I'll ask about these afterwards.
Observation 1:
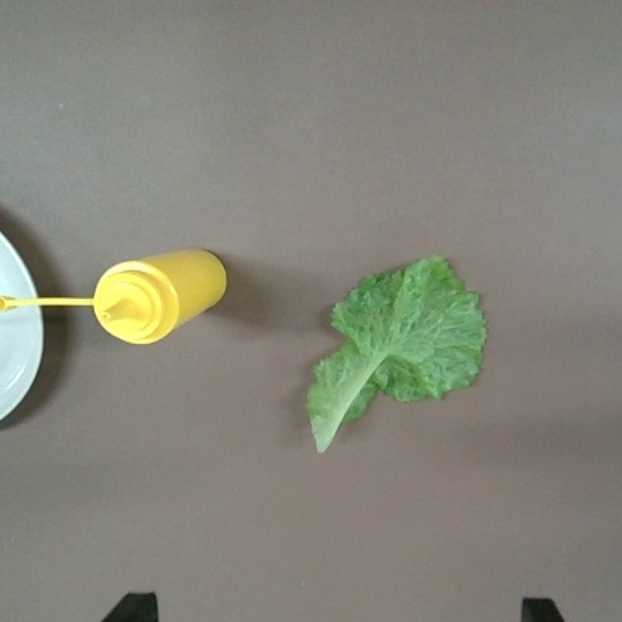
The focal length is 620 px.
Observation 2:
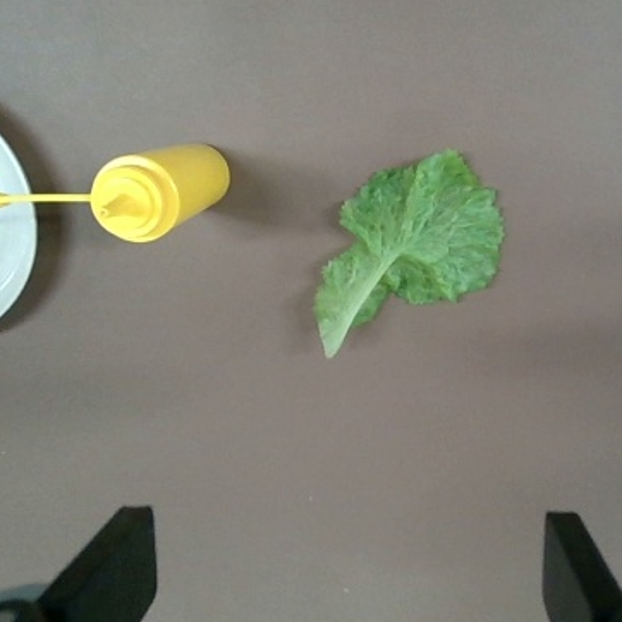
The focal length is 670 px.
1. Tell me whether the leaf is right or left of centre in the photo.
right
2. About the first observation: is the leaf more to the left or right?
right
